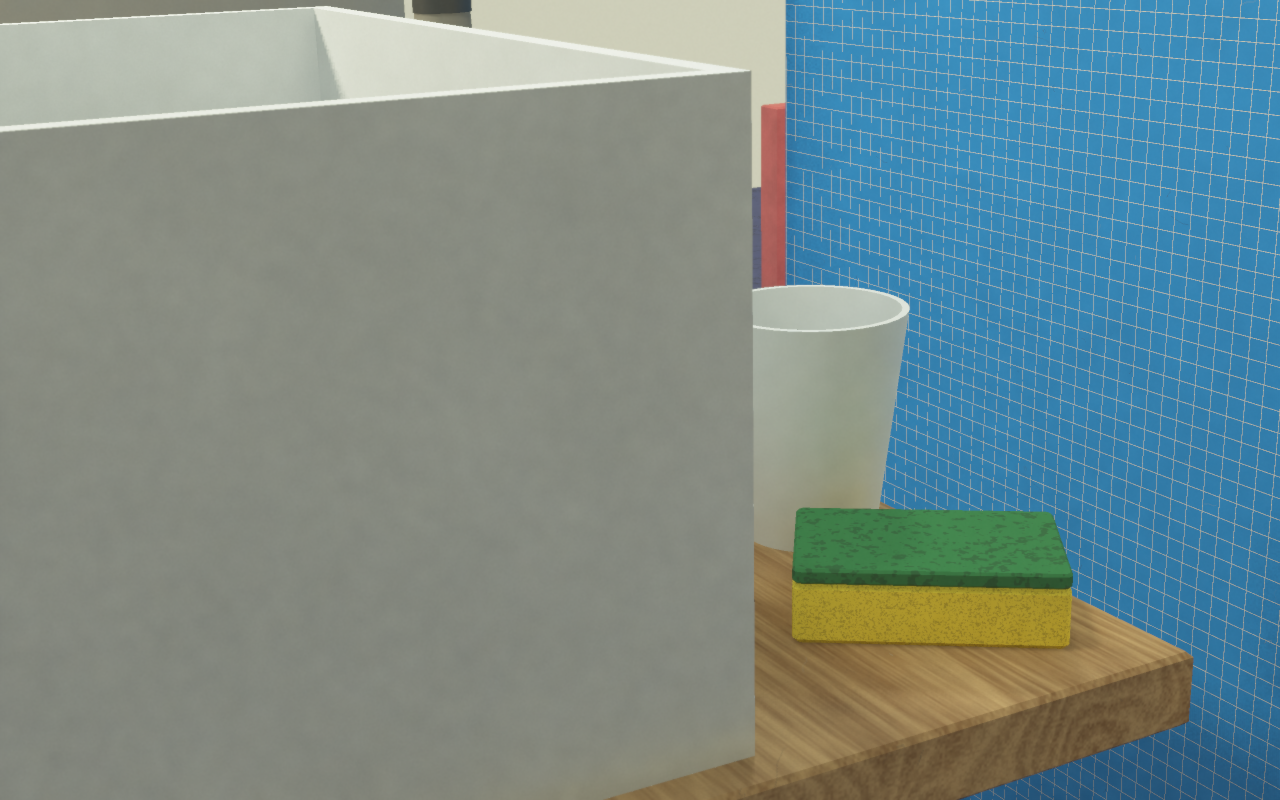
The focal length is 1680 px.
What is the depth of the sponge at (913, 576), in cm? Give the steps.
Actual span ≈ 10.1 cm
Opposite edges: (792, 573), (1072, 580)
Span in the image = √((1072 − 792)² + (580 − 573)²) = 280 px
Depth = focal length × actual span ÷ span in the image = 1680 × 10.1 ÷ 280 = 60.6 cm
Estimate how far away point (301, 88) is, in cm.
82.0
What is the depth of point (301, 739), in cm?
47.0
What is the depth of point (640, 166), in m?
0.48
